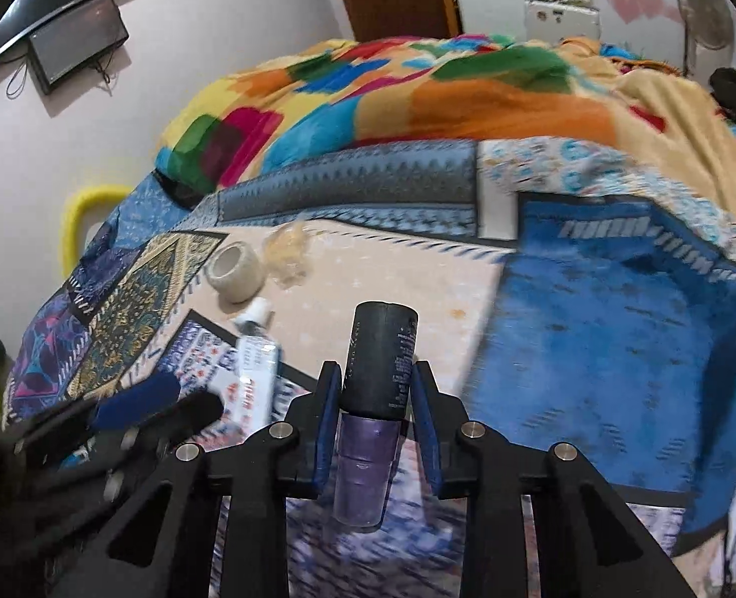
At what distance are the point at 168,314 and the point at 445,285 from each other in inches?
8.48

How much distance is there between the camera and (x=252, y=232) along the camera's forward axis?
0.243 metres

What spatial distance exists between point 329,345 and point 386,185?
0.162m

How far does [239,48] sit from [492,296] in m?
1.814

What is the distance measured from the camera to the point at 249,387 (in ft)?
0.498

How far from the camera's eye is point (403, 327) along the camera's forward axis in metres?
0.113

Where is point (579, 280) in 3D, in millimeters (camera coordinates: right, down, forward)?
(116, -10, 141)

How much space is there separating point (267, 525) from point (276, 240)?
185mm

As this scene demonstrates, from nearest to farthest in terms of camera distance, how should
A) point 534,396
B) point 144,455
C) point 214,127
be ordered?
point 144,455 < point 534,396 < point 214,127

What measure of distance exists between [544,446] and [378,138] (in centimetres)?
26.3

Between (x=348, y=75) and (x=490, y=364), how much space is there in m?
0.528

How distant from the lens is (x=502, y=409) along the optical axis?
119mm

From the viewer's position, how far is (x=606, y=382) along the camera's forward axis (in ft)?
0.354

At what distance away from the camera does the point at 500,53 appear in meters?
0.229

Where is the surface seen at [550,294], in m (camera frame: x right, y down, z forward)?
(0.096, -0.002, 0.142)

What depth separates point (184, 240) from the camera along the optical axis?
0.283m

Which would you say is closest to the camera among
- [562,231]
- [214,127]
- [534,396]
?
[534,396]

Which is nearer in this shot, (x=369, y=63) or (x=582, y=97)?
(x=582, y=97)

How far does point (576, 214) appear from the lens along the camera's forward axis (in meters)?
0.175

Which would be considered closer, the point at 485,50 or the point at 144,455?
the point at 144,455

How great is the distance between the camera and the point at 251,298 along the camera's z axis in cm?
19.6

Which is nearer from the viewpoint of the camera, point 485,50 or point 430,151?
point 430,151

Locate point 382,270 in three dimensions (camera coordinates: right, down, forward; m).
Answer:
(0.008, -0.016, 0.180)
